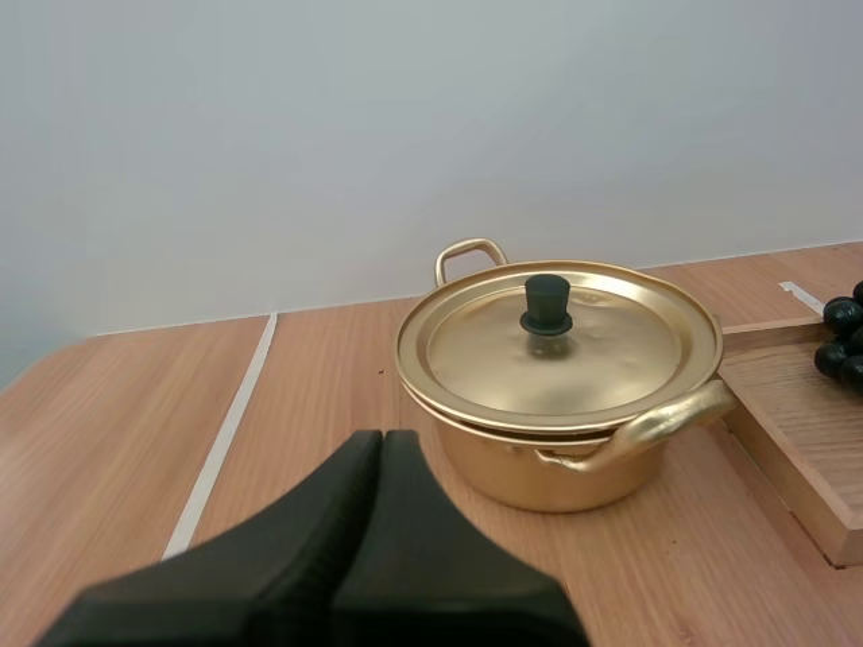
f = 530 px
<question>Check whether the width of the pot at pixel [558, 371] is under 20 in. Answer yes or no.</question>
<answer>yes</answer>
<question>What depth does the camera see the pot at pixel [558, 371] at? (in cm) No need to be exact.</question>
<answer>25 cm</answer>
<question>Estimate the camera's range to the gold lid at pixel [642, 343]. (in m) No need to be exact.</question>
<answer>0.27 m</answer>
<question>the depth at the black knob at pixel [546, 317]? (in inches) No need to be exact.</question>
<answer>11 in</answer>
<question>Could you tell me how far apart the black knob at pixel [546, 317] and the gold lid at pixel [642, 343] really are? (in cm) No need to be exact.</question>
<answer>5 cm</answer>
